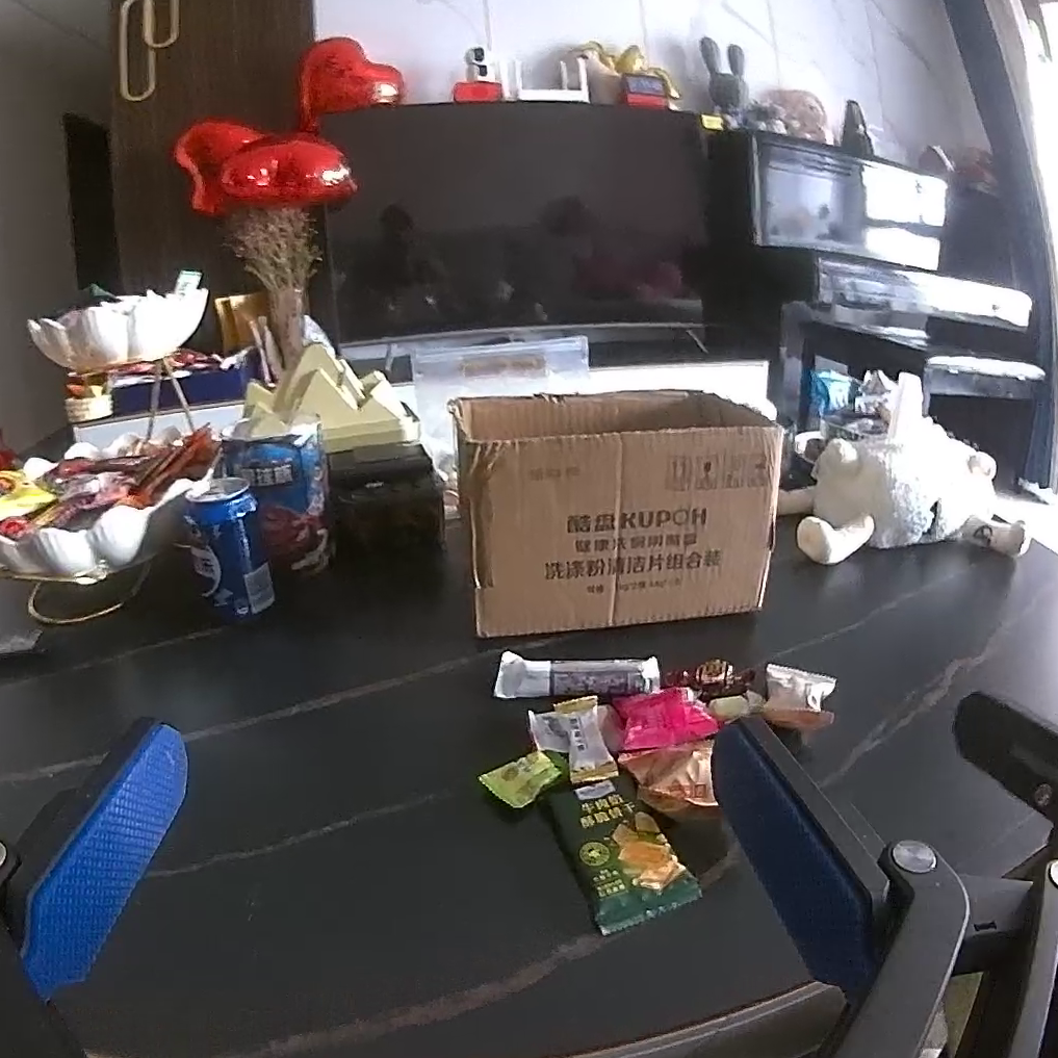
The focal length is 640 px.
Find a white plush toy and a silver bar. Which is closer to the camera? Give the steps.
White plush toy: at (899, 499), depth ≈ 51.7 cm
Silver bar: at (576, 673), depth ≈ 40.5 cm
Compare the depths: 40.5 < 51.7
Closer to the camera: silver bar
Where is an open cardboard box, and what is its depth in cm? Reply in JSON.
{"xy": [618, 510], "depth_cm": 42.2}
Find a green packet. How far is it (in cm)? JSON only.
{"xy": [623, 858], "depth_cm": 27.4}
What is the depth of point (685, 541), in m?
0.433
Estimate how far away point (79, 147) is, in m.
2.988
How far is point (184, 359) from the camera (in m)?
1.577
